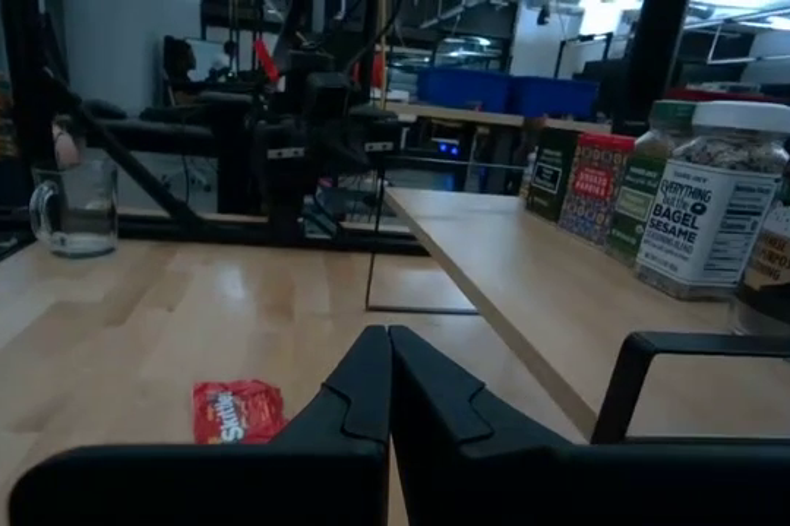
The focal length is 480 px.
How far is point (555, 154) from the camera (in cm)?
41.7
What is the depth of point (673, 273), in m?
0.27
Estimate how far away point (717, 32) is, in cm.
493.0
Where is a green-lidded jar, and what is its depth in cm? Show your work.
Position in the image: (667, 133)
Edges: (610, 255), (681, 101)
Size in pixels = sqrt((681 - 610)^2 + (255 - 101)^2) = 170 px
True size: about 10.8 cm
Depth = focal length * true size / size in pixels = 480 * 10.8 / 170 = 30.5 cm
